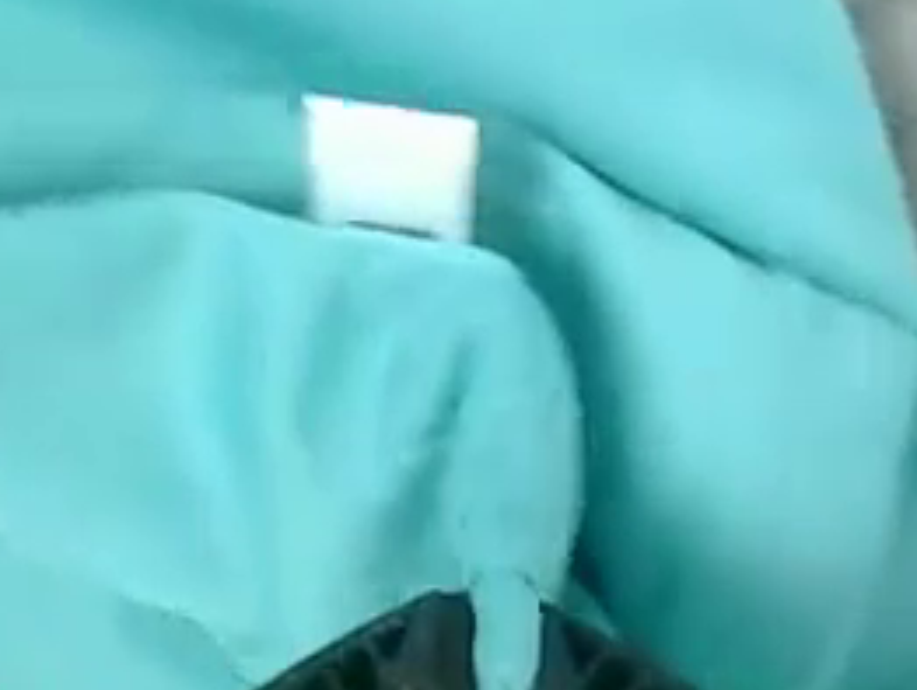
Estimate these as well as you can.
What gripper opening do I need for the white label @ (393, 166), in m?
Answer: Around 0.012m
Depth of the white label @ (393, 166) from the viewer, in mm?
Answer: Around 149mm
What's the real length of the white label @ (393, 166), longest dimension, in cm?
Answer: Around 1.6cm
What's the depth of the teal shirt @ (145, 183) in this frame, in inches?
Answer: Around 5.8in
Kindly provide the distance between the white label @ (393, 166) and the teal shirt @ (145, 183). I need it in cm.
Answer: Around 2.3cm
